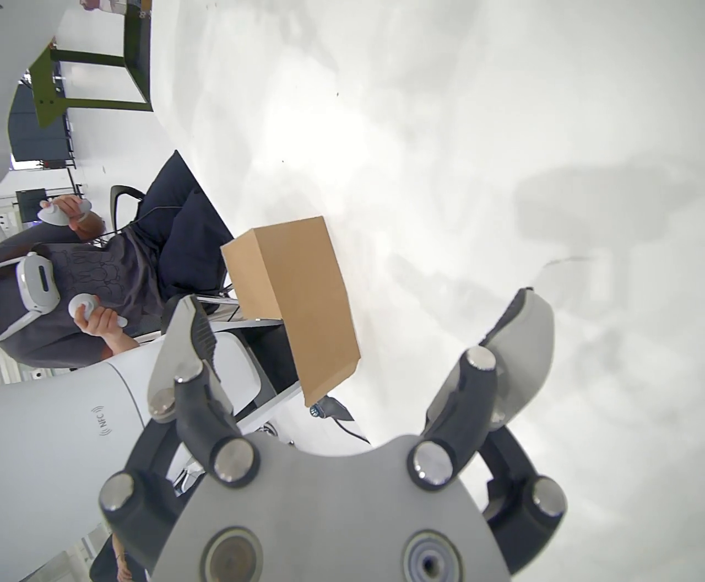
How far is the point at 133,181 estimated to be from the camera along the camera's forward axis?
2430 mm

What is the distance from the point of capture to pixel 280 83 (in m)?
0.25

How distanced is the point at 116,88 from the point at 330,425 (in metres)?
3.33

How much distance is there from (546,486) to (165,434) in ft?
0.36

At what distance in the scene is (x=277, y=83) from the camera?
25.2 cm

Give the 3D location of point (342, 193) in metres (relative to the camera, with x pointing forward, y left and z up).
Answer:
(0.242, 0.001, 0.077)

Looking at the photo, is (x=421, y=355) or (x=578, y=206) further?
(x=421, y=355)

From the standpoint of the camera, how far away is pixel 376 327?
0.27 metres

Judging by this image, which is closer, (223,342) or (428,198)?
(428,198)

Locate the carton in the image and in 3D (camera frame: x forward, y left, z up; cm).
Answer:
(298, 298), at (23.8, 4.0, -2.0)

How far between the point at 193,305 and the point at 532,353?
120 mm

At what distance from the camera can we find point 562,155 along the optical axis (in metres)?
0.13

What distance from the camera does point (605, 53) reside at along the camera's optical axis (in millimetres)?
104

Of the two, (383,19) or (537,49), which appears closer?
(537,49)

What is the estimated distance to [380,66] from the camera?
0.18m

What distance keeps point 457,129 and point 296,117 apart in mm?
161

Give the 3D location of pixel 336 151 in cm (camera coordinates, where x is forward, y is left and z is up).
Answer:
(23.1, 0.6, 11.1)

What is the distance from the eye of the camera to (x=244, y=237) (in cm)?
22.8
